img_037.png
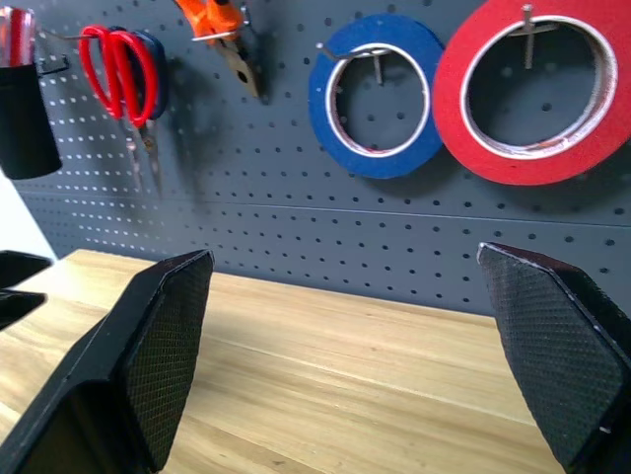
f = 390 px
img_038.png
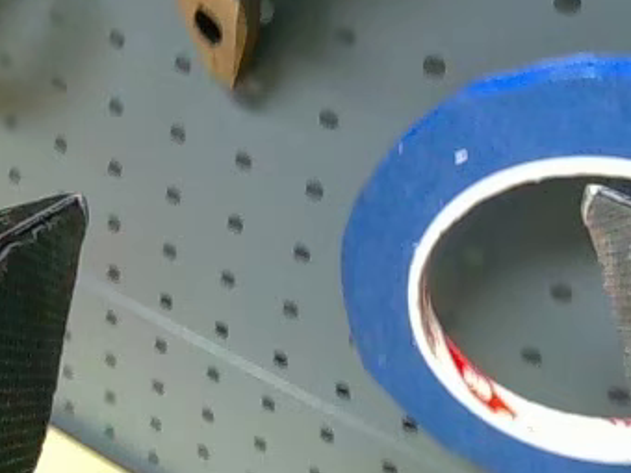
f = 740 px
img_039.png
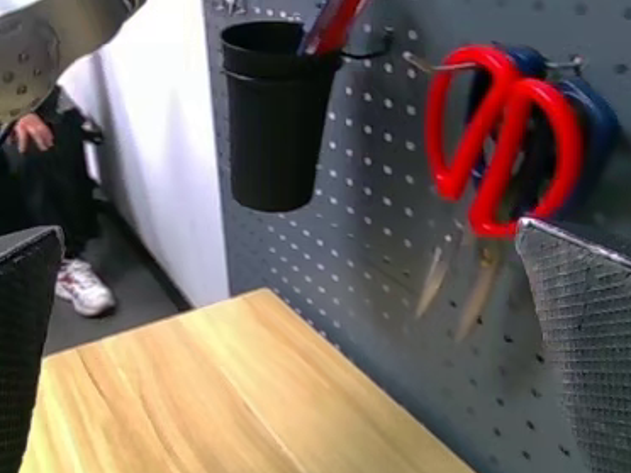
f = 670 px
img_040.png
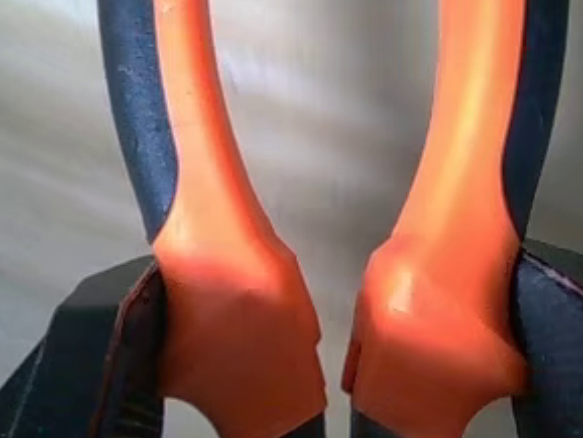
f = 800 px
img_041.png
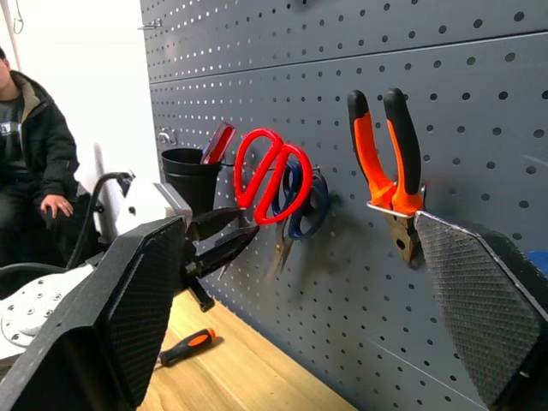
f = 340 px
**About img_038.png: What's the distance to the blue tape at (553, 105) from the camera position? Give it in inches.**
roughly 5.8 inches

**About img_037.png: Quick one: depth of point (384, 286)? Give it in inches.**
roughly 16.1 inches

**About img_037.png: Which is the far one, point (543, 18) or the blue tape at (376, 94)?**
the blue tape at (376, 94)

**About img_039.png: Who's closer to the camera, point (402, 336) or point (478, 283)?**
point (478, 283)

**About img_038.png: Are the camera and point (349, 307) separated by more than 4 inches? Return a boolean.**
true

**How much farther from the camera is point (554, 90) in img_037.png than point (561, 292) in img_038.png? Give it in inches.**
1.5 inches

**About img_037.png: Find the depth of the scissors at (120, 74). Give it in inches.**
roughly 13.5 inches

